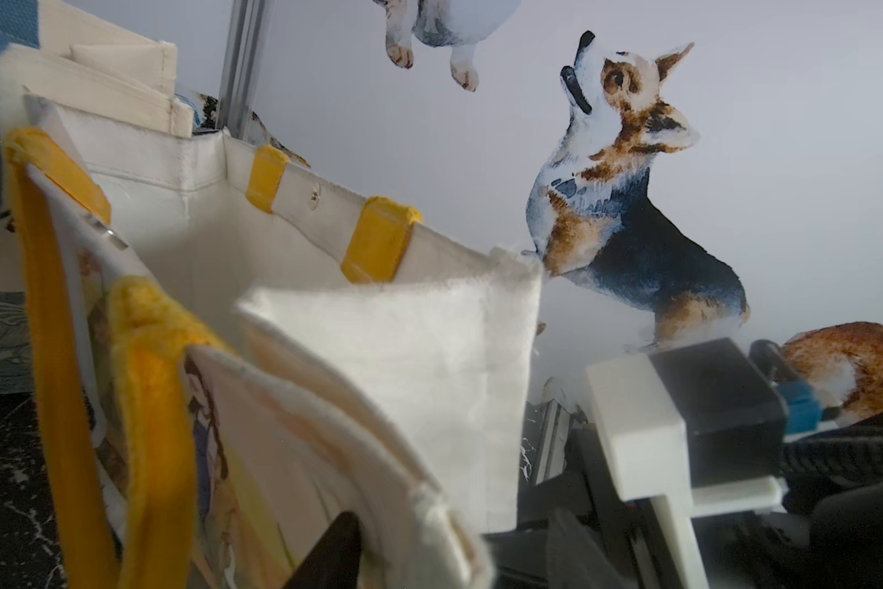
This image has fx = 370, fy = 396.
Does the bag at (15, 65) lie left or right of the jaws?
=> left
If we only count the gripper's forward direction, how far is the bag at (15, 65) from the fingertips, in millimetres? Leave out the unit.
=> 155
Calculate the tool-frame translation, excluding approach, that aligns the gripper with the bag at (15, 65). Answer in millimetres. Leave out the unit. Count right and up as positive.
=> [-218, 110]
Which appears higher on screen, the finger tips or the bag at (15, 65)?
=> the bag at (15, 65)
